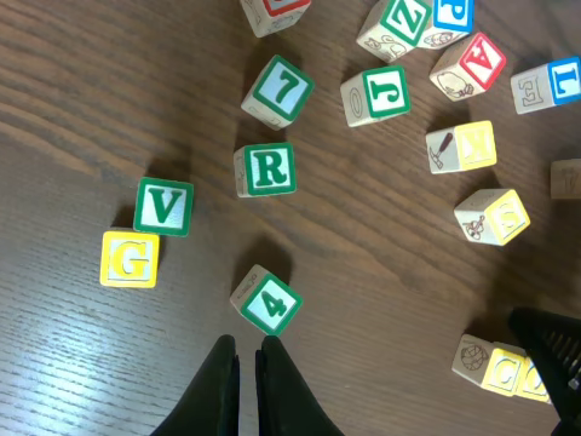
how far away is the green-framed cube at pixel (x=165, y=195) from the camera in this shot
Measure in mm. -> 219 millimetres
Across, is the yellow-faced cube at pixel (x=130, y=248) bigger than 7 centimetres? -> No
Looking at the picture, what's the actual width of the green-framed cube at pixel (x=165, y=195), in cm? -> 3 centimetres
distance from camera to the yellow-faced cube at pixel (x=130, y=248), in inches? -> 9 inches
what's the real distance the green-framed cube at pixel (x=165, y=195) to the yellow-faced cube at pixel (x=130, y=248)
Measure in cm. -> 4 centimetres
